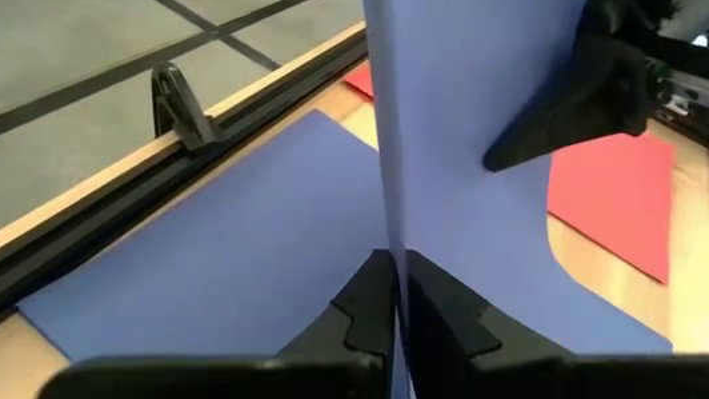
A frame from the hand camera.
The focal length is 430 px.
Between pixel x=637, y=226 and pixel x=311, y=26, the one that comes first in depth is pixel x=637, y=226.
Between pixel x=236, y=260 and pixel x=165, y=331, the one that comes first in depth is pixel x=165, y=331.
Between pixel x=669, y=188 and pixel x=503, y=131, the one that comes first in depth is pixel x=503, y=131.
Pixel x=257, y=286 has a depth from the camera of 24 cm.
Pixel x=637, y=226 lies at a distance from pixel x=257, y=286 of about 33 cm.
